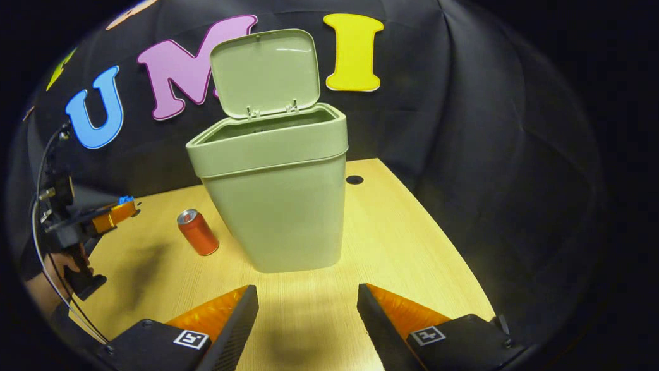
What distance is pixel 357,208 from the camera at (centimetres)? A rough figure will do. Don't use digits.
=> Fifty centimetres.
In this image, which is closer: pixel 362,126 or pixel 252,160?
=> Pixel 252,160.
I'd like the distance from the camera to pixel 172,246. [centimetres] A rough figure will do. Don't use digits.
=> Forty centimetres.
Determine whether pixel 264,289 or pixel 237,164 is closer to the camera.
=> Pixel 237,164.
